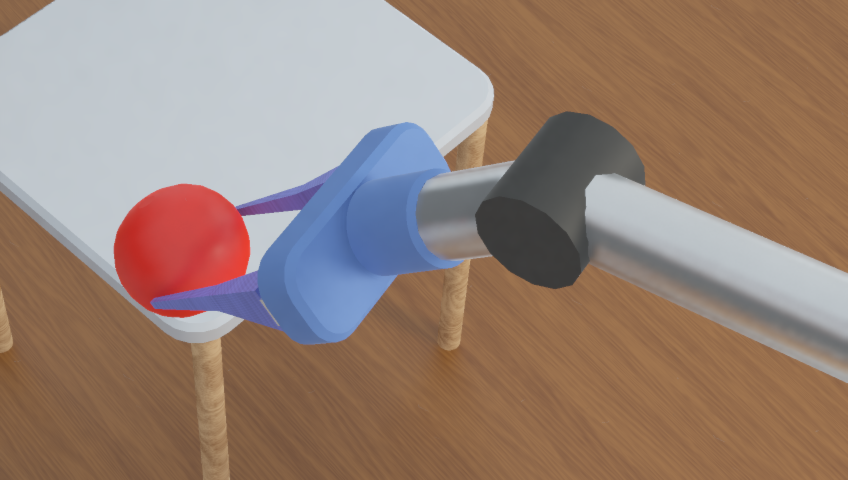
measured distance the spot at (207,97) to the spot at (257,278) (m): 1.0
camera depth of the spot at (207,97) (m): 1.9
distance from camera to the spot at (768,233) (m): 2.4
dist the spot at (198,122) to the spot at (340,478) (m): 0.5
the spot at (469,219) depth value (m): 0.8
